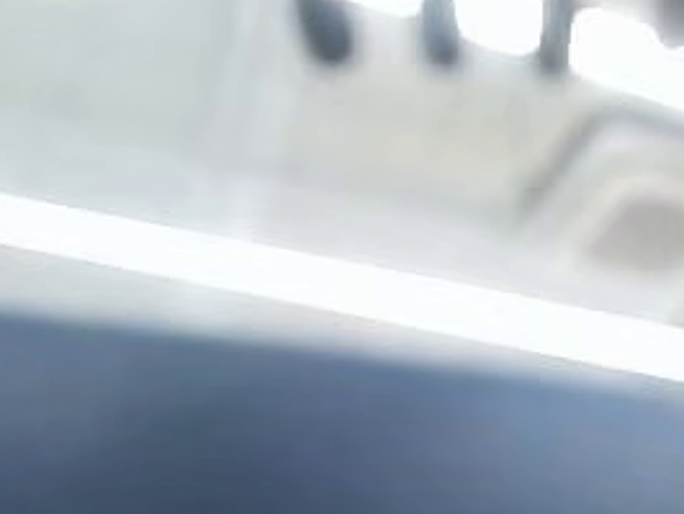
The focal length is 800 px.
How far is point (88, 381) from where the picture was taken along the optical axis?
0.415 feet

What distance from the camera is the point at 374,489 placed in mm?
121

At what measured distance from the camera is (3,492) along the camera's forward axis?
11.6cm

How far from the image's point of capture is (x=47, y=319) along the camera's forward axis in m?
0.13

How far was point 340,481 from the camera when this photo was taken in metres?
0.12

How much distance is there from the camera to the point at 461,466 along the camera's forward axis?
0.12 meters

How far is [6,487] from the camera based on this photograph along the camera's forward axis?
0.12 metres
